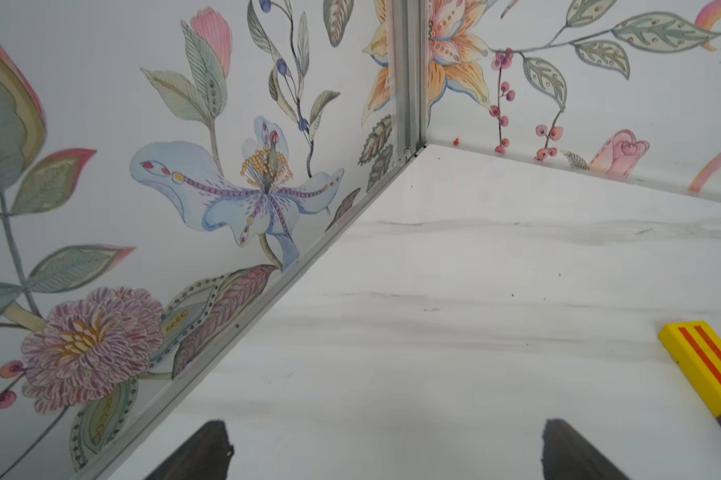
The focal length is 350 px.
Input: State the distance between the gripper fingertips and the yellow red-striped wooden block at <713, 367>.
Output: ~24.0 centimeters.
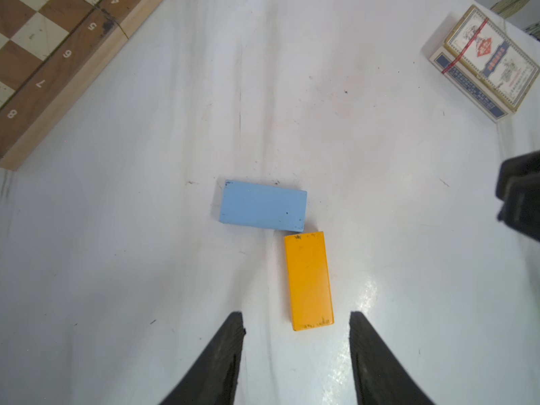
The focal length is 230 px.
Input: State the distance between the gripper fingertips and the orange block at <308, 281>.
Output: ~6.4 centimeters.
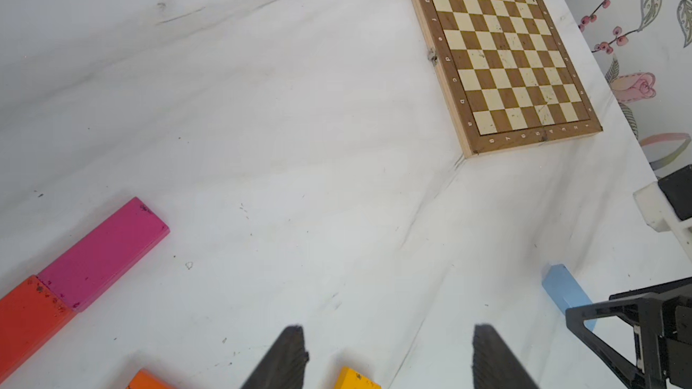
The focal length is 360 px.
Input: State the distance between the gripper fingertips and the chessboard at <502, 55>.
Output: ~41.5 centimeters.
